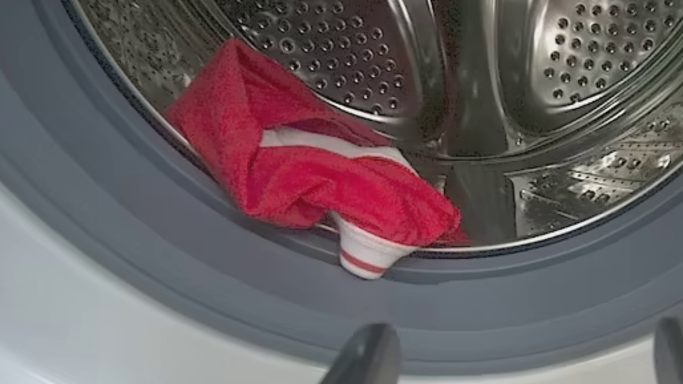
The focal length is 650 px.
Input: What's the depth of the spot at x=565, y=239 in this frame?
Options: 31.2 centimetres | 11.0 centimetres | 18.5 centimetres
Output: 31.2 centimetres
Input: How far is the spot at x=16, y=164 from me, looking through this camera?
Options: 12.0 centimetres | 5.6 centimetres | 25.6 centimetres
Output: 25.6 centimetres
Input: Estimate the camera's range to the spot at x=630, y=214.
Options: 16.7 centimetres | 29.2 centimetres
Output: 29.2 centimetres
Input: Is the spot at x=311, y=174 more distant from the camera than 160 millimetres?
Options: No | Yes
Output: Yes
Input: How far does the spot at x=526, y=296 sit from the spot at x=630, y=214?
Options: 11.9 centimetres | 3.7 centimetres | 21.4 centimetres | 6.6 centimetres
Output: 6.6 centimetres
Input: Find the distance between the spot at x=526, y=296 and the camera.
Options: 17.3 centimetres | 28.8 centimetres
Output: 28.8 centimetres
